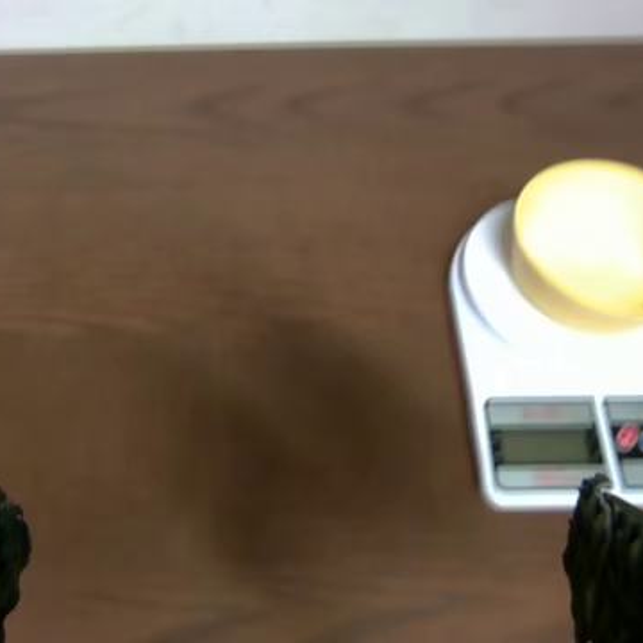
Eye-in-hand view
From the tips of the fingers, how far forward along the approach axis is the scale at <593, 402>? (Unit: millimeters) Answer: Roughly 227 millimeters ahead of the tips.
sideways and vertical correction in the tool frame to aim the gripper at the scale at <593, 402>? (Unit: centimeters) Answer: It's 18.1 centimeters right and 12.8 centimeters down in the gripper's frame.
